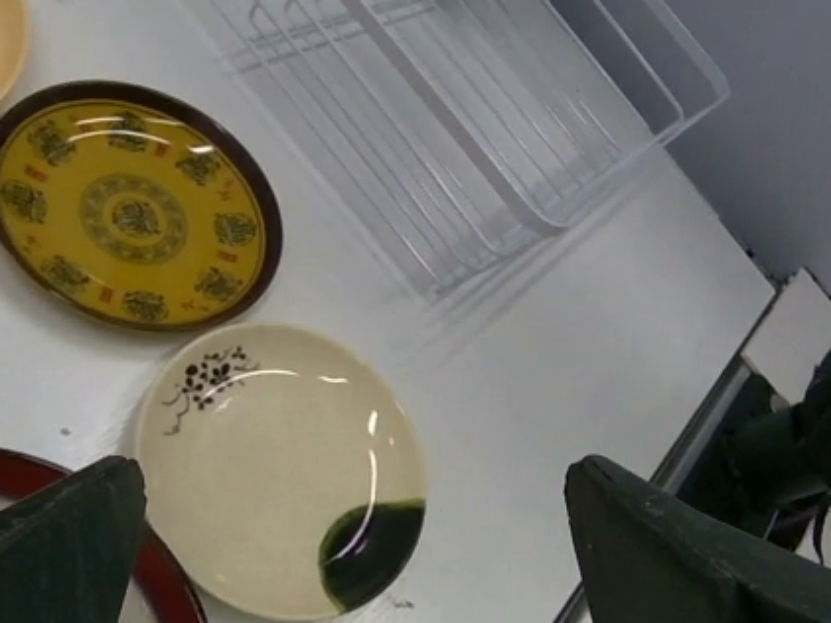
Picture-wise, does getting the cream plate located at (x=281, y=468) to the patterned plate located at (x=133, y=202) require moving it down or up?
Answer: up
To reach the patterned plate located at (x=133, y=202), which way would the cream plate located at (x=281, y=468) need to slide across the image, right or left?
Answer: left
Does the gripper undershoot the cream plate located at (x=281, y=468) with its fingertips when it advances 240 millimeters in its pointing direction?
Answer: no
